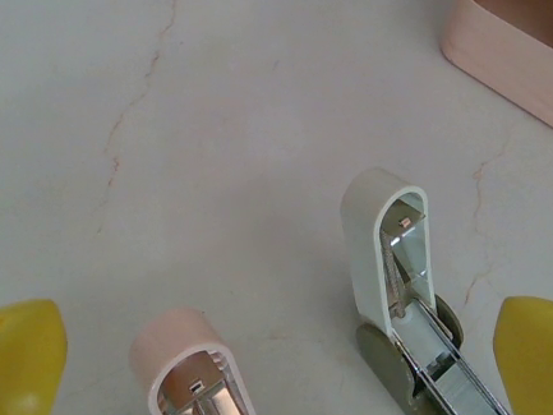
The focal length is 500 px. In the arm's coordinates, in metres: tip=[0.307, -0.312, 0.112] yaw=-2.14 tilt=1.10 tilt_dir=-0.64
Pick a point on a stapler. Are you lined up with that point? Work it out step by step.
Stapler: pixel (405, 304)
Spot straight below the gripper: (256, 379)
Error right in the image ≈ 0.053 m
Error up in the image ≈ 0.029 m
Image right, in the arm's axes = (cos(yaw), sin(yaw)) = (cos(-2.14), sin(-2.14)) = (-0.539, -0.842)
Image up, in the arm's axes = (-sin(yaw), cos(yaw)) = (0.842, -0.539)
Move = error right × image right + error up × image up = 0.053 × (-0.539, -0.842) + 0.029 × (0.842, -0.539) = (-0.004, -0.060) m
Target = tip + move = (0.307, -0.312) + (-0.004, -0.060) = (0.303, -0.372) m
Distance to move = √((-0.004)² + (-0.060)²) = 0.060 m
Lined up (within 0.02 m)? 0.060 ≥ 0.02, so no
